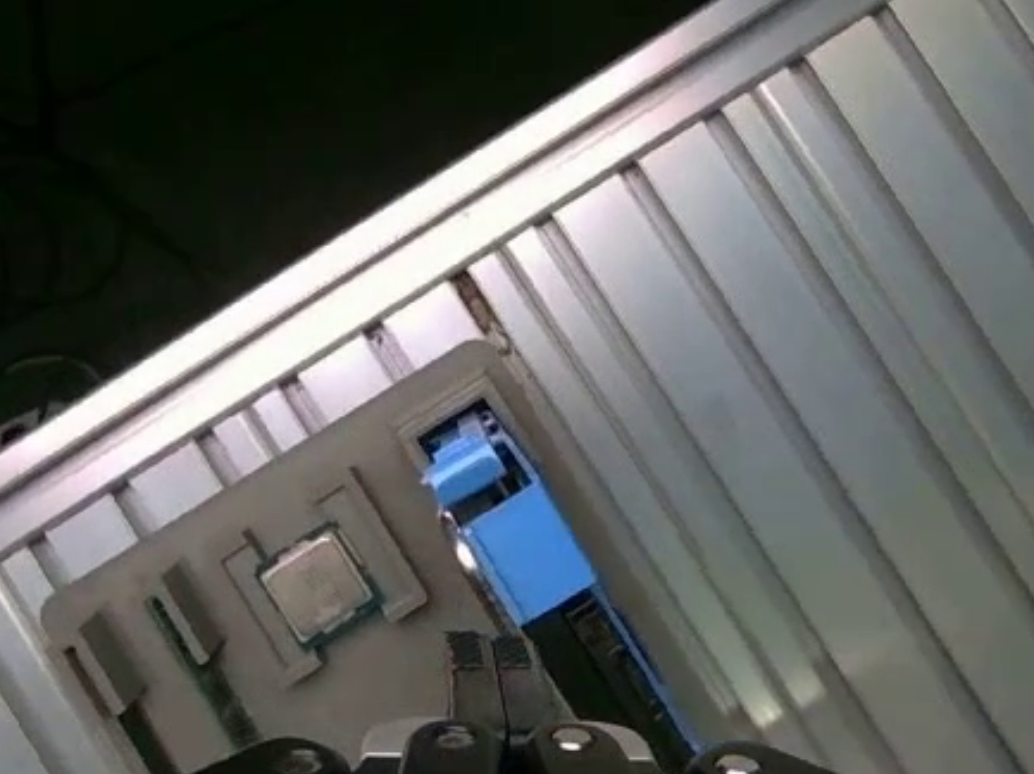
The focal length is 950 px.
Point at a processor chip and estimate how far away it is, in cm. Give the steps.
Position in the image: (315, 587)
Edges: (293, 548), (341, 624)
Span in pixels = sqrt((341 - 293)^2 + (624 - 548)^2) = 90 px
Real span: about 3.4 cm
Distance = focal length * real span / span in pixels = 950 * 3.4 / 90 = 35.9 cm
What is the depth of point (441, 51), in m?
1.208
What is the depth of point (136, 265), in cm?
121.2
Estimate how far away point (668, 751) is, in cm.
21.6
